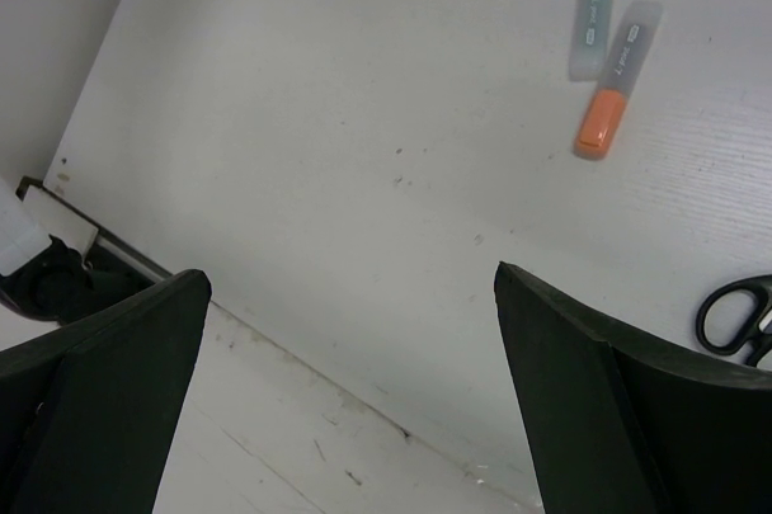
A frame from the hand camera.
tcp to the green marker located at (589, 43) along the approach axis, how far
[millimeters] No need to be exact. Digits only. 256
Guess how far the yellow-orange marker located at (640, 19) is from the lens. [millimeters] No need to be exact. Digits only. 366
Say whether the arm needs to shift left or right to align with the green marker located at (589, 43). right
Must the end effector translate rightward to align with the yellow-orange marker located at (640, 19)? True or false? True
